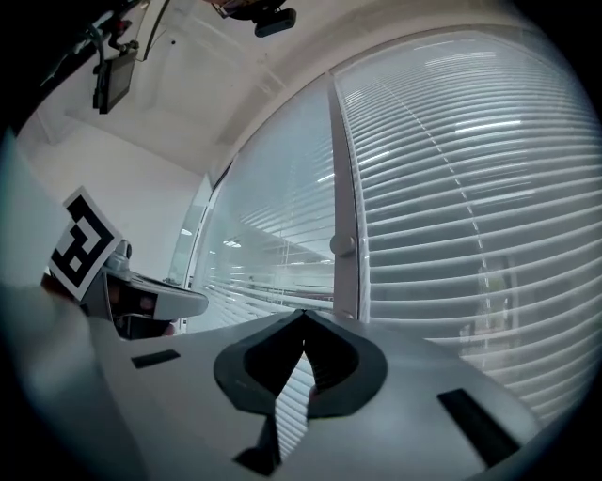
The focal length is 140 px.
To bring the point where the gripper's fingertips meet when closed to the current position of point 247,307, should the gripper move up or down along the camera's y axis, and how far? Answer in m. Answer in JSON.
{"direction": "down", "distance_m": 0.132}

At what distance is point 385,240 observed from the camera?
0.179m

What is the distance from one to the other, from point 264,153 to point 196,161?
2088 mm

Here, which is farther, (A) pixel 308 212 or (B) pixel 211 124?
(B) pixel 211 124

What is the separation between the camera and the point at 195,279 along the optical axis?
82.1 centimetres

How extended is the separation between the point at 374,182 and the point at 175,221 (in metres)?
2.249

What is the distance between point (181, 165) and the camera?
63.79 inches

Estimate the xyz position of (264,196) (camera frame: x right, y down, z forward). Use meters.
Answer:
(-0.132, -0.148, 0.467)

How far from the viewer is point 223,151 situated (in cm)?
213.6

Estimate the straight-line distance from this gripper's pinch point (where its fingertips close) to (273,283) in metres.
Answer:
0.217

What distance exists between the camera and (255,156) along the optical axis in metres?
0.748

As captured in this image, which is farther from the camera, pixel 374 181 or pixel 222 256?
pixel 222 256

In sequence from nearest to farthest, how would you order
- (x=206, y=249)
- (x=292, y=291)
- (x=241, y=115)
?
(x=292, y=291) → (x=206, y=249) → (x=241, y=115)

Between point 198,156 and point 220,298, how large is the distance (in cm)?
253.2

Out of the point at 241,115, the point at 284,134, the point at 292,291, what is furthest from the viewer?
the point at 241,115

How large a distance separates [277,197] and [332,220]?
22.3 centimetres

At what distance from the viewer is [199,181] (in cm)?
182.4

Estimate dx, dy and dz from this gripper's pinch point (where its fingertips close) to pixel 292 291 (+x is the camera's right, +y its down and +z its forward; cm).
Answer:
(-1.5, 5.0, 16.2)

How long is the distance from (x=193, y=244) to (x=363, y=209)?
82.05 inches

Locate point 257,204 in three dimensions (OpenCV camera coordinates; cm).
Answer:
(-16.5, -12.7, 48.7)

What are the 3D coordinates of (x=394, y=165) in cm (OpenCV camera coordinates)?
(15.4, -12.5, 19.8)

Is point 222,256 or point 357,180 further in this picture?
point 222,256

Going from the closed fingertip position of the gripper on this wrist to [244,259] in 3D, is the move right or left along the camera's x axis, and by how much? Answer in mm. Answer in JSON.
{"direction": "left", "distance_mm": 182}

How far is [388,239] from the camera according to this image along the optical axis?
0.176 metres

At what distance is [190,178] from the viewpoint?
5.649ft

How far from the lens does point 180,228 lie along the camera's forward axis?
1538mm

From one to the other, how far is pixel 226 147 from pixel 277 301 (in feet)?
9.884
